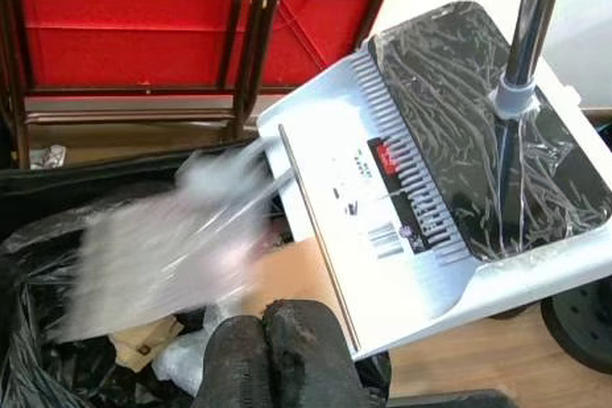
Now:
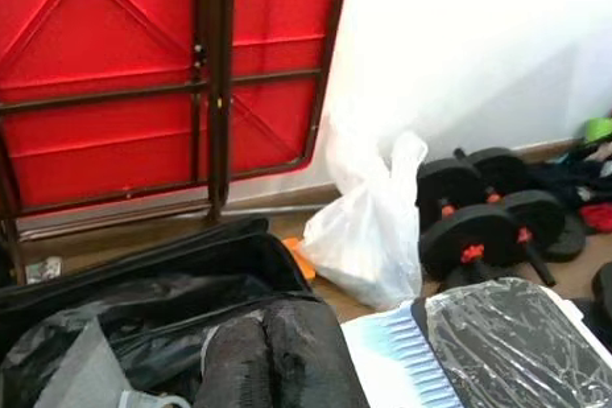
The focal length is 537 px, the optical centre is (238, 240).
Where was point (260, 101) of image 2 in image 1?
[306, 8]
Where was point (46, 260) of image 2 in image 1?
[51, 148]
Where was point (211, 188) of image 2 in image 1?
[237, 98]
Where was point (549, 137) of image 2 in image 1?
[591, 103]
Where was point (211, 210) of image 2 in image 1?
[232, 122]
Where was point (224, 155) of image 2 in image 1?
[258, 63]
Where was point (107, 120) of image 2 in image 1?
[137, 2]
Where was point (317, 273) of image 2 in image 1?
hidden
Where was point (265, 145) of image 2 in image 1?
[302, 60]
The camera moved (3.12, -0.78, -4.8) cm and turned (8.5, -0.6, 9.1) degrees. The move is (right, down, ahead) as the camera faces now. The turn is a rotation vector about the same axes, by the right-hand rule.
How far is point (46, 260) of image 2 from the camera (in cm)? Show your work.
Match in image 1: (51, 148)
Lens distortion: small
Corrected for the turn = (51, 148) rotated by (-8.5, 0.6, -9.1) degrees = (53, 258)
Parallax in x = 53 - 46 = 7 px, too small to triangulate
Depth ≈ 113.8 cm
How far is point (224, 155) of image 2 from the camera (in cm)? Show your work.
Match in image 1: (258, 63)
Lens distortion: small
Corrected for the turn = (258, 63) rotated by (-8.5, 0.6, -9.1) degrees = (242, 146)
Parallax in x = 242 - 224 = 18 px
Pixels from centre = 242 - 238 = 4 px
Depth = (focal length × move right - pixels from centre × move ahead) / parallax = (537 × 3.12 - 4 × (-4.8)) / 18 = (1675.44 - (-19.2)) / 18 = 1694.64 / 18 = 94.1 cm
